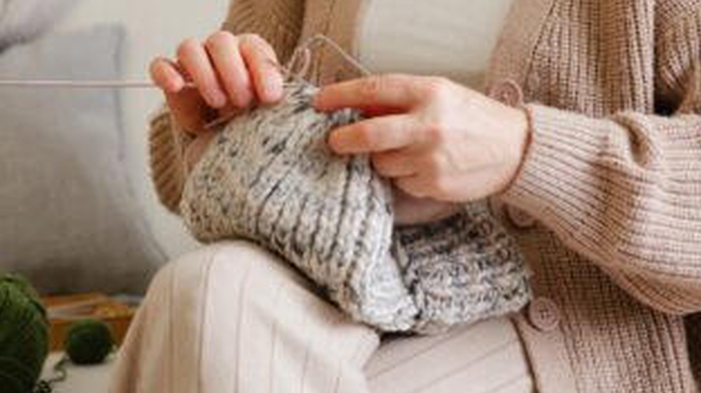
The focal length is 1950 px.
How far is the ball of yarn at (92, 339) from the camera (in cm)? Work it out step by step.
Edges: (63, 342), (114, 342)
Actual span: about 4.8 cm
Apparent span = 114 - 63 = 51 px
Depth = focal length * actual span / apparent span = 1950 * 4.8 / 51 = 183.5 cm
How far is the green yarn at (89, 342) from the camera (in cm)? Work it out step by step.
Edges: (63, 342), (114, 342)
Actual span: about 4.8 cm
Apparent span = 114 - 63 = 51 px
Depth = focal length * actual span / apparent span = 1950 * 4.8 / 51 = 183.5 cm
